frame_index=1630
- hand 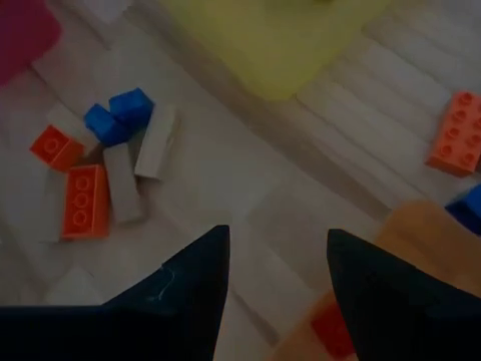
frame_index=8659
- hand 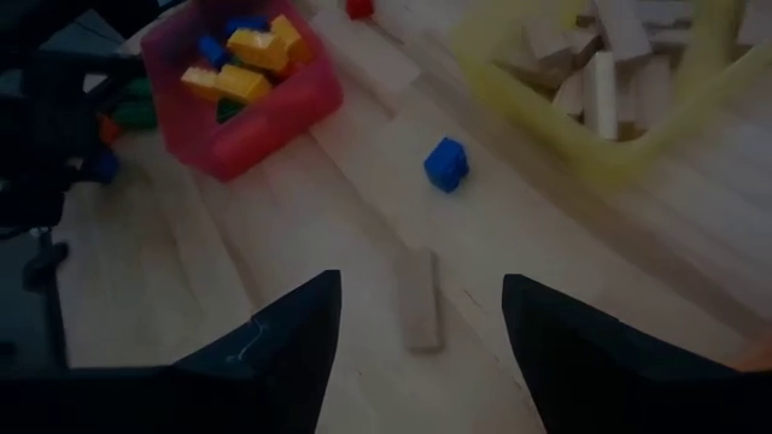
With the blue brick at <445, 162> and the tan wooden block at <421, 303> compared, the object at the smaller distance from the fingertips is the tan wooden block.
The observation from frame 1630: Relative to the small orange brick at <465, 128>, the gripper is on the left.
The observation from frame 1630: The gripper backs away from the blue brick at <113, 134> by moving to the right.
